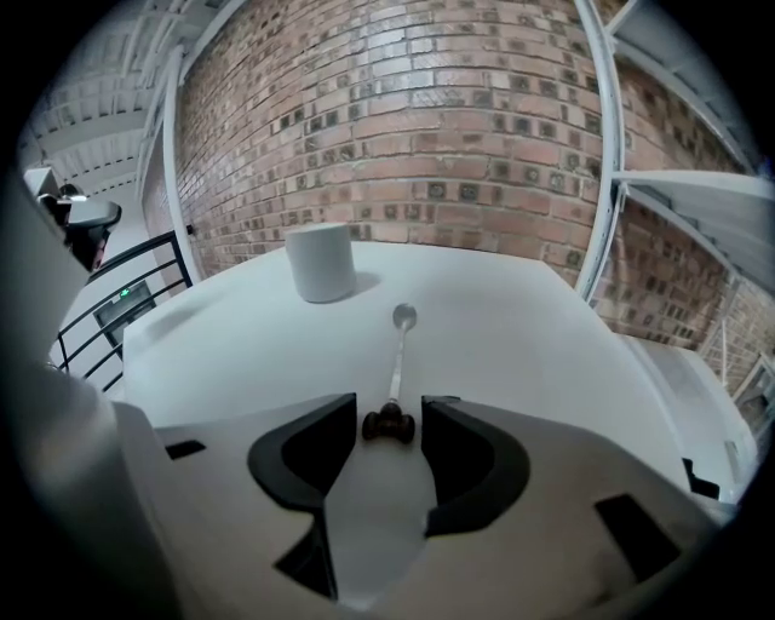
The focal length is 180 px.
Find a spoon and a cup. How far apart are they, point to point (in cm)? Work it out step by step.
Spoon: at (407, 320), depth: about 20.2 cm
Cup: at (319, 251), depth: about 19.7 cm
Gap across the image: about 12.8 cm
Depth gap = 20.2 - 19.7 = 0.5 cm
Distance = sqrt(gap across the image^2 + depth gap^2) = sqrt(12.8^2 + 0.5^2) = 12.8 cm
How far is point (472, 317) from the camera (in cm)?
20.2
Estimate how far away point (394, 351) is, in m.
0.163
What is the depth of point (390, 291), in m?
0.264
